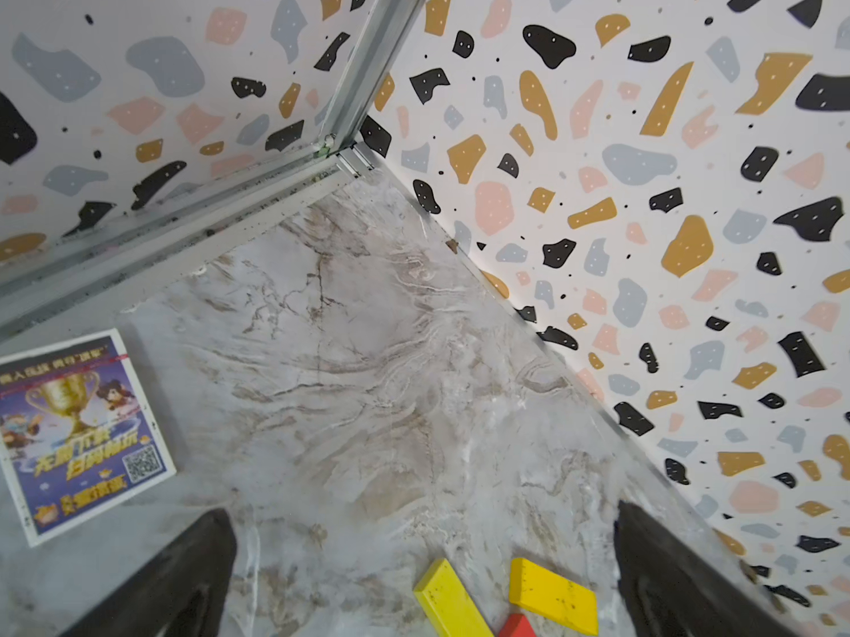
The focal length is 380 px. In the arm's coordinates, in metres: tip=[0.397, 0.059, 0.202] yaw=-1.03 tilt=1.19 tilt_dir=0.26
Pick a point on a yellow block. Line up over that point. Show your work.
Yellow block: at (541, 590)
Going straight down, the gripper lands at: (232, 573)
Error right in the image ≈ 0.236 m
Error up in the image ≈ -0.004 m
Image right, in the arm's axes = (cos(yaw), sin(yaw)) = (cos(-1.03), sin(-1.03)) = (0.515, -0.857)
Image up, in the arm's axes = (-sin(yaw), cos(yaw)) = (0.857, 0.515)
Move = error right × image right + error up × image up = 0.236 × (0.515, -0.857) + (-0.004) × (0.857, 0.515) = (0.118, -0.204) m
New position = tip + move = (0.397, 0.059) + (0.118, -0.204) = (0.515, -0.145) m
Length of the move = √(0.118² + (-0.204)²) = 0.236 m
Already lined up (within 0.02 m)? 0.236 ≥ 0.02, so no
